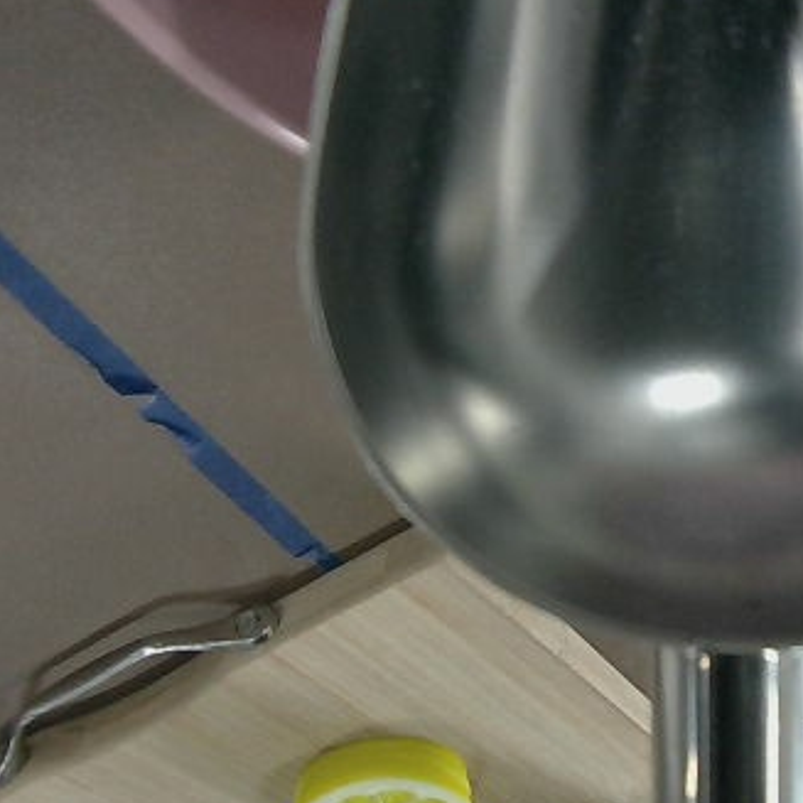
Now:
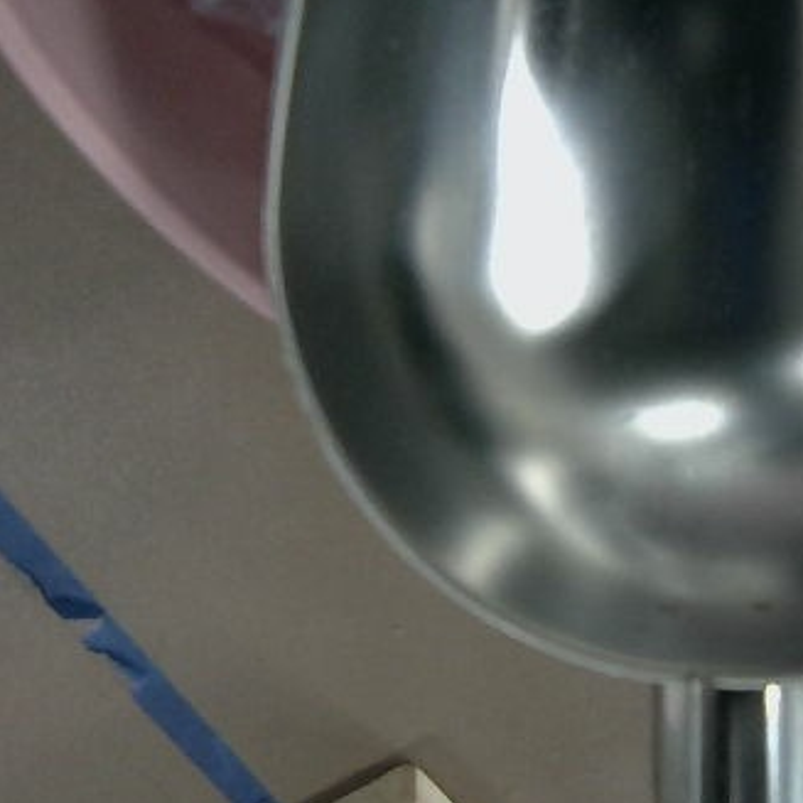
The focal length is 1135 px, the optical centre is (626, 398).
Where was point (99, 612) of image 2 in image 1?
[153, 388]
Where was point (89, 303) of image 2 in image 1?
[114, 106]
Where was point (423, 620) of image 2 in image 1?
hidden
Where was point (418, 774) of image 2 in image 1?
hidden
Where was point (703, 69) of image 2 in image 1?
moved
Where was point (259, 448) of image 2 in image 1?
[284, 238]
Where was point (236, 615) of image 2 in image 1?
[276, 388]
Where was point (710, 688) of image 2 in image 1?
moved
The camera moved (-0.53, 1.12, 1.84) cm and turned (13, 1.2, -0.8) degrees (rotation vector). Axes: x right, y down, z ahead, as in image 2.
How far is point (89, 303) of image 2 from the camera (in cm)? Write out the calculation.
Match in image 1: (114, 106)
Lens distortion: small
Without the rotation = (114, 106) rotated by (-13, -1.2, 0.8) degrees = (104, 361)
Disparity in y = 361 - 303 = 58 px
Pixels from centre = 361 - 398 = -37 px
Depth = (focal length * move down - pixels from centre * move ahead) / disparity = (1135 * 1.12 - (-37) * 1.84) / 58 = (1271.2 - (-68.08)) / 58 = 1339.28 / 58 = 23.1 cm
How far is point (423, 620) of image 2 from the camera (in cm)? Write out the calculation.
Match in image 1: hidden, so can't triangulate
Depth by eye ≈ 28.1 cm
